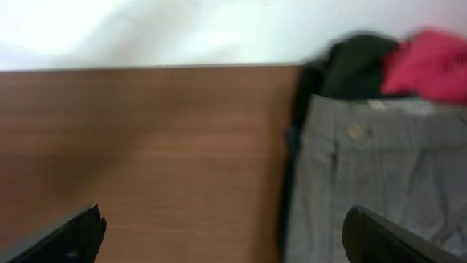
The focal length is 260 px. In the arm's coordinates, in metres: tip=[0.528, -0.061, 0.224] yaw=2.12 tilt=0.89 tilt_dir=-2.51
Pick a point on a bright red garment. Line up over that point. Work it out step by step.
Bright red garment: at (432, 67)
Spot straight below the gripper: (242, 241)
Gap right in the picture ≈ 0.237 m
Gap up in the picture ≈ 0.192 m
Picture right, in the arm's axes = (cos(yaw), sin(yaw)) = (cos(2.12), sin(2.12)) = (-0.522, 0.853)
Picture up, in the arm's axes = (-sin(yaw), cos(yaw)) = (-0.853, -0.522)
Move = gap right × picture right + gap up × picture up = 0.237 × (-0.522, 0.853) + 0.192 × (-0.853, -0.522) = (-0.287, 0.102) m
Target = tip + move = (0.528, -0.061) + (-0.287, 0.102) = (0.241, 0.041) m
Length of the move = √((-0.287)² + 0.102²) = 0.305 m
Lined up to begin with (within 0.02 m)? 0.305 ≥ 0.02, so no
